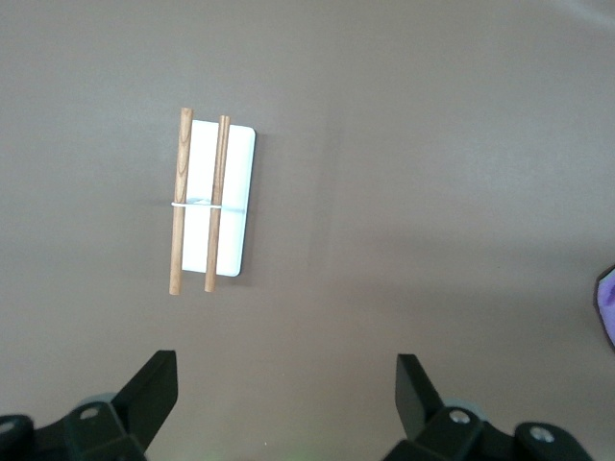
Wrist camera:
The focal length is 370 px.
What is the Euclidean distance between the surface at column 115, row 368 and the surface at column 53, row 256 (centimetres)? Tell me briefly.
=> It's about 21.7 centimeters.
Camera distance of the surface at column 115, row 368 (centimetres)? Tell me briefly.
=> Around 64.4 centimeters.
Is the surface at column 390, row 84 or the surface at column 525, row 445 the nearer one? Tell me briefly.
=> That's the surface at column 525, row 445.
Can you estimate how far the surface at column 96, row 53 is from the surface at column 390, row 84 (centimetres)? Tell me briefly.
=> ~45.8 centimeters
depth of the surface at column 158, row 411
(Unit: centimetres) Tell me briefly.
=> Its depth is about 13.4 centimeters.
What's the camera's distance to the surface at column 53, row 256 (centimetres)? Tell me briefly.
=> Roughly 61.7 centimeters.
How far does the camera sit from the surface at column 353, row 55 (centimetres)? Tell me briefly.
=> It's 57.1 centimeters away.
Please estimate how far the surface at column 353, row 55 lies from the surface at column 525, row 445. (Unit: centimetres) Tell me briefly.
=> Looks like 58.0 centimeters.
